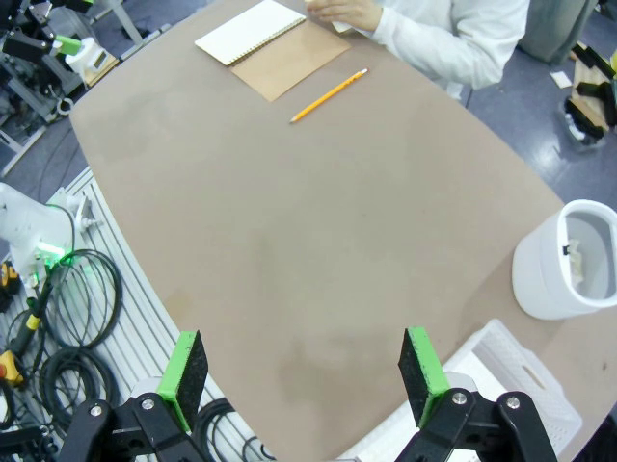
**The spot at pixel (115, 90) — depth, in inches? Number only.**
26.0

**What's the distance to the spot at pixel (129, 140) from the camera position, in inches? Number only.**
23.8

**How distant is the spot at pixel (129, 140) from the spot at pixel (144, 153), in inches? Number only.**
2.3

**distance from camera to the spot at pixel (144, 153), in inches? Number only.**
23.2

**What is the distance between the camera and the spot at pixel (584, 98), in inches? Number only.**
59.1

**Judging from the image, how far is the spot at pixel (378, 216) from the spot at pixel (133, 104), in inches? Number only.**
21.5

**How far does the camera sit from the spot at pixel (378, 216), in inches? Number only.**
19.8

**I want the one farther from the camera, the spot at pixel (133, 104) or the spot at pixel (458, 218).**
spot at pixel (133, 104)

